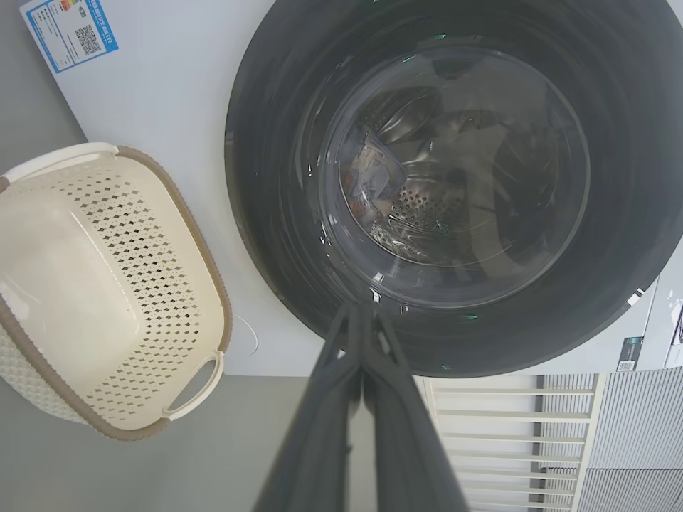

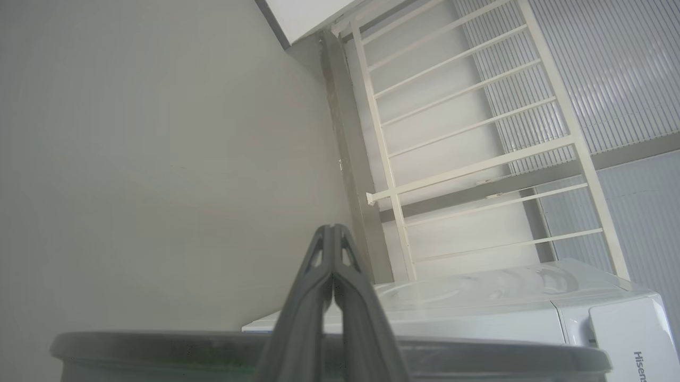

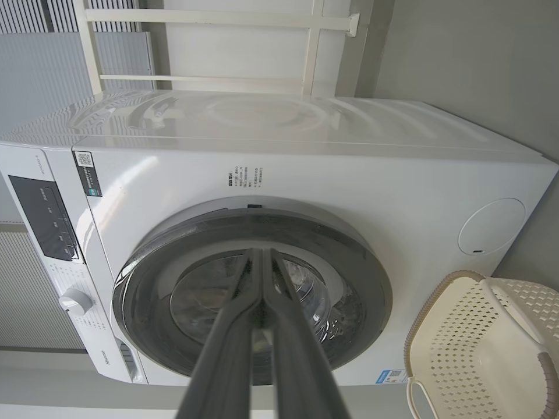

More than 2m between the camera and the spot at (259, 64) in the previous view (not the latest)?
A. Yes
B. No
B
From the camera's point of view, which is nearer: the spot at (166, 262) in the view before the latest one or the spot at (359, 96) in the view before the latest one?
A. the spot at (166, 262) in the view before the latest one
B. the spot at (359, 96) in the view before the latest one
A
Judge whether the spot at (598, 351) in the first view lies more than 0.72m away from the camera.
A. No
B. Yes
A
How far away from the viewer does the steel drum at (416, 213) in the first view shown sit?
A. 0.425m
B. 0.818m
A
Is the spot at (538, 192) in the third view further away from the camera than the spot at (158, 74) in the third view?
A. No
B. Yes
A
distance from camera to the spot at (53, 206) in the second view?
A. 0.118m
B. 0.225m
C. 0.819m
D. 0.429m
D
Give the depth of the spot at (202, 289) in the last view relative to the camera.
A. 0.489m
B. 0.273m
A
